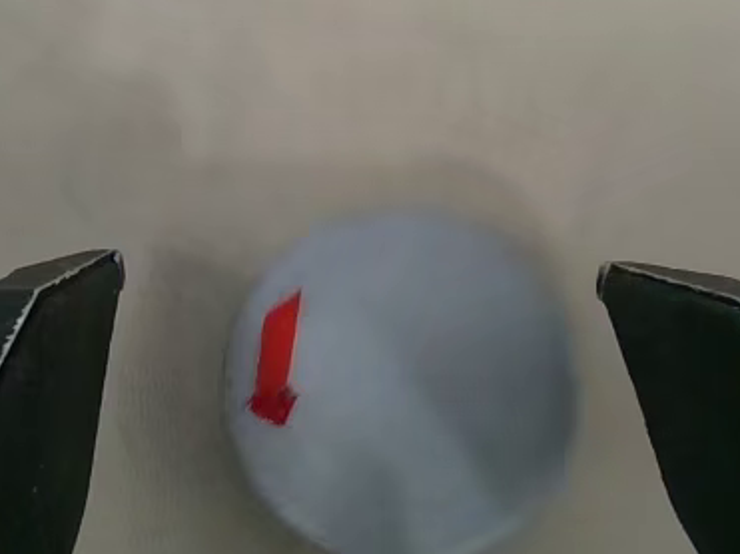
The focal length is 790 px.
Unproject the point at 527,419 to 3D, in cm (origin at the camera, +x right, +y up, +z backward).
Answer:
(1.9, -1.8, -10.2)

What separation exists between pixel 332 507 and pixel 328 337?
0.067 feet

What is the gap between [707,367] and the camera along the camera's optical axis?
8.3cm

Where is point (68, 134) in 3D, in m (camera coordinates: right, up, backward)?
(-0.049, 0.023, -0.121)

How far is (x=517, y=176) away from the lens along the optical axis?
12.5 cm

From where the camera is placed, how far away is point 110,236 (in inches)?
4.60

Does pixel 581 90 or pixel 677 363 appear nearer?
pixel 677 363

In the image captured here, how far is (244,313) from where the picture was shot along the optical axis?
0.109 metres

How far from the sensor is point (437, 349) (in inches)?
4.06

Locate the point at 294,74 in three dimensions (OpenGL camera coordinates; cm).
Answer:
(-1.3, 3.4, -12.8)

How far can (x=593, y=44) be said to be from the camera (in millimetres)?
134

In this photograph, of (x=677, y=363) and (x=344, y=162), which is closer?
(x=677, y=363)

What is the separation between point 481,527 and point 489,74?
2.83 inches

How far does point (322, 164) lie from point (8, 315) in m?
0.063

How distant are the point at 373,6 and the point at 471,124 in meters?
0.028

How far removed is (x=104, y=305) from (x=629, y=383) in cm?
7.1

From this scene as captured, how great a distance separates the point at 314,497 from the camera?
9.7 cm

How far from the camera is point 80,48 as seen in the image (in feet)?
0.413

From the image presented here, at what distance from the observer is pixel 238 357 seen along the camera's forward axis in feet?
0.344

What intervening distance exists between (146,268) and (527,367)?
5.6 centimetres
